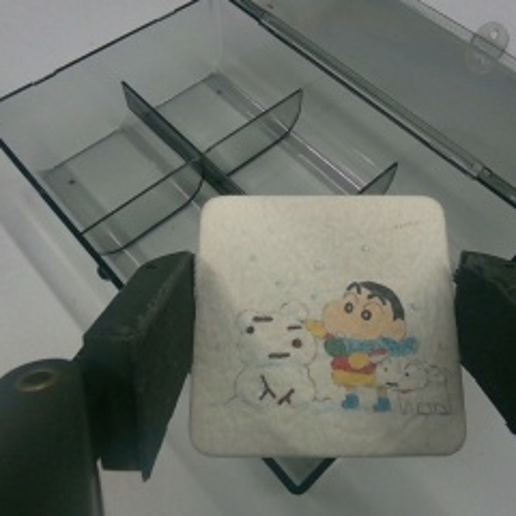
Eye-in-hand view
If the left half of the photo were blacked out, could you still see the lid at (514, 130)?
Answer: yes
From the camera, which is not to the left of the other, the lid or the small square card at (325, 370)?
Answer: the lid
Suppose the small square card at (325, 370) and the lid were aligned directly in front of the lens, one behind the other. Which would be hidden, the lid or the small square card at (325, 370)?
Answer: the lid
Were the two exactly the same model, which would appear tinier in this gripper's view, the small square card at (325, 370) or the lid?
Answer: the lid
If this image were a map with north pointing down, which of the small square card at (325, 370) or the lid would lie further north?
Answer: the small square card
